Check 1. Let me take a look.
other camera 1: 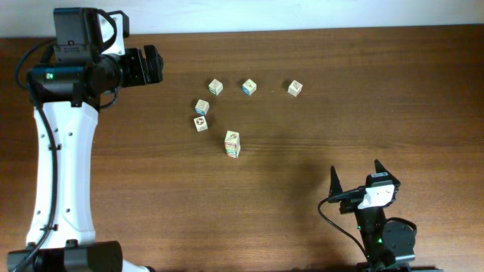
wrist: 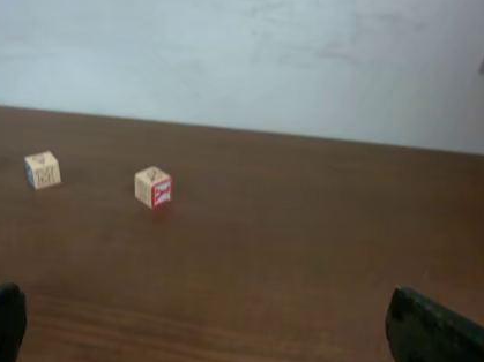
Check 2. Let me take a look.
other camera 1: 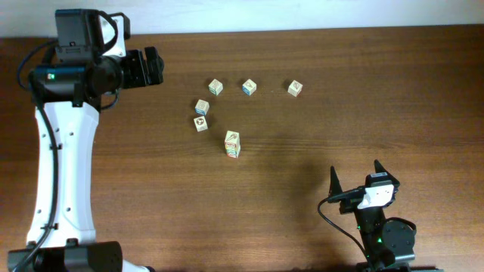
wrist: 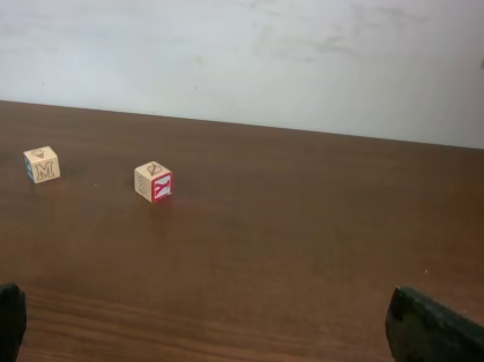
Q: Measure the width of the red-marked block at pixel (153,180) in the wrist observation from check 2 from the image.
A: 4.3cm
